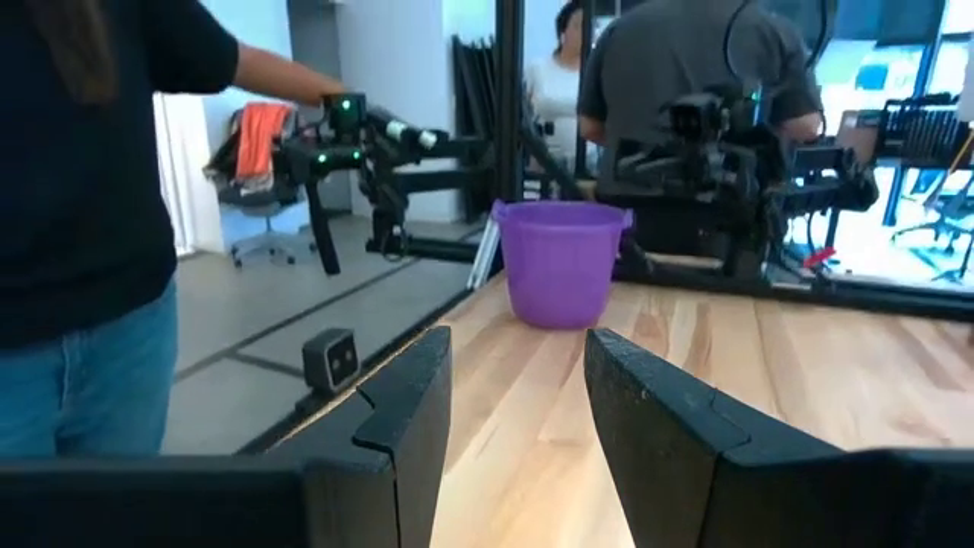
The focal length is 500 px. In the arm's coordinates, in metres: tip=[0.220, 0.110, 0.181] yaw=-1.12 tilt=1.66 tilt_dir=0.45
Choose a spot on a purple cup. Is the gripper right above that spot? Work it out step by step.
Purple cup: at (556, 261)
Spot straight below the gripper: below the picture
Offset right in the picture ≈ 0.065 m
Offset up in the picture ≈ 0.430 m
Picture right, in the arm's axes = (cos(yaw), sin(yaw)) = (cos(-1.12), sin(-1.12)) = (0.436, -0.900)
Picture up, in the arm's axes = (-sin(yaw), cos(yaw)) = (0.900, 0.436)
Move = offset right × picture right + offset up × picture up = 0.065 × (0.436, -0.900) + 0.430 × (0.900, 0.436) = (0.415, 0.129) m
Goal = tip + move = (0.220, 0.110) + (0.415, 0.129) = (0.635, 0.239) m
Length of the move = √(0.415² + 0.129²) = 0.435 m
Lined up (within 0.02 m)? 0.435 ≥ 0.02, so no
